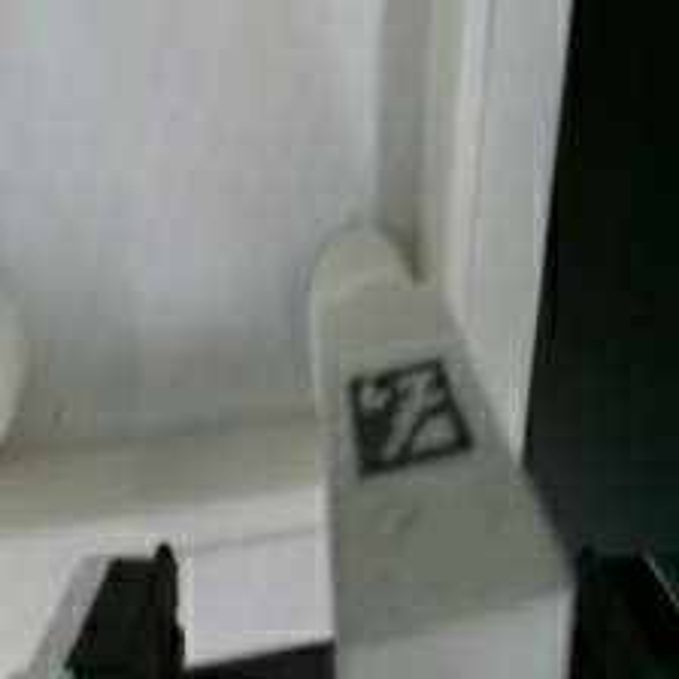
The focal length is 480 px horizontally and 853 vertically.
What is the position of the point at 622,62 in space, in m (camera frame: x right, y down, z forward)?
(0.090, -0.049, 0.154)

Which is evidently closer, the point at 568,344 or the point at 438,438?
the point at 438,438

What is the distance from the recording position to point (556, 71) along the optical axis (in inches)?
4.77

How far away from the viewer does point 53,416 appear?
14.4 centimetres

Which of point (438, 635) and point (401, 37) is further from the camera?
point (401, 37)

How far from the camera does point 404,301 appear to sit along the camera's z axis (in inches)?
4.44

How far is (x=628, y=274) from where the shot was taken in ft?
0.559

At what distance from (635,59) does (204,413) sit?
15.2 cm

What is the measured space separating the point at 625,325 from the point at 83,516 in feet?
0.589

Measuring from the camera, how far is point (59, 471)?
0.138m

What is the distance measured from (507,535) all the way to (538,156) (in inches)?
2.83

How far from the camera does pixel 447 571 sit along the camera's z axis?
0.232 feet

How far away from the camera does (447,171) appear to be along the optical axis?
0.128 metres

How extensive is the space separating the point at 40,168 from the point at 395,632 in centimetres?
12.1

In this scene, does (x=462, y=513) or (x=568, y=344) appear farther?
(x=568, y=344)

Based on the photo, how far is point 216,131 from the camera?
0.137m

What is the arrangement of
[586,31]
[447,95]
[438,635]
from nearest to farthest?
[438,635] < [447,95] < [586,31]

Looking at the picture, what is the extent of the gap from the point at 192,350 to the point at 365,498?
85 millimetres

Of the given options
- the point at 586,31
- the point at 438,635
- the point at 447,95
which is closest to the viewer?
the point at 438,635

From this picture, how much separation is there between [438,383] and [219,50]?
8.2 centimetres

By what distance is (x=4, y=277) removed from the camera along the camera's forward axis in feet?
0.443

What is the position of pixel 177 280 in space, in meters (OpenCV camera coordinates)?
(-0.050, -0.009, 0.143)

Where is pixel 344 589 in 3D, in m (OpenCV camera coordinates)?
(0.000, 0.021, 0.071)
